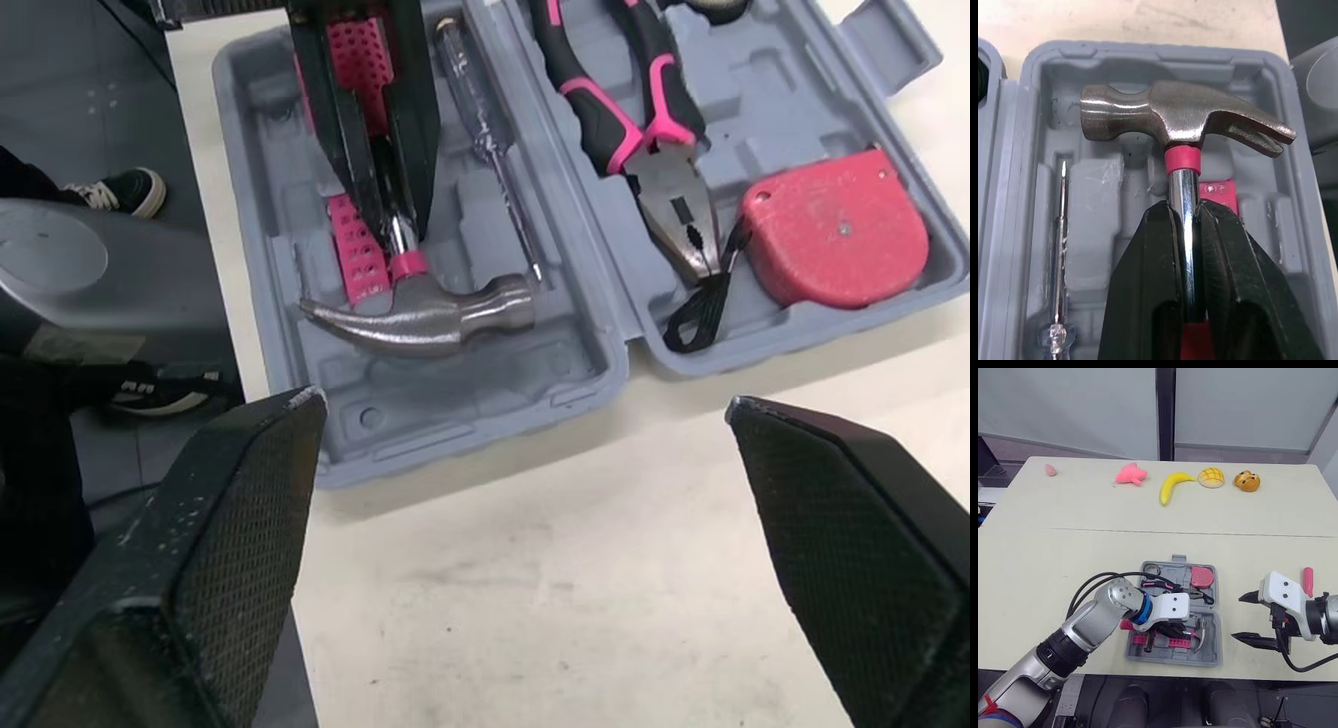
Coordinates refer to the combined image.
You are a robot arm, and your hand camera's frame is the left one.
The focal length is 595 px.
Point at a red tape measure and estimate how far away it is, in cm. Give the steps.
Location: (834, 228)
Edge pixels: (750, 259), (919, 212)
Size in pixels = √((919 - 750)² + (259 - 212)²) = 175 px
True size ≈ 6.0 cm
Distance from the camera = focal length · true size / size in pixels = 595 · 6.0 / 175 = 20.4 cm
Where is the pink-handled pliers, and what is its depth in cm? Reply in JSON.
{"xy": [673, 110], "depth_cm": 22.7}
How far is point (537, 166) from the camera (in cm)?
22.2
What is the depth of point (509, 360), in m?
0.21
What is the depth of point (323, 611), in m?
0.20
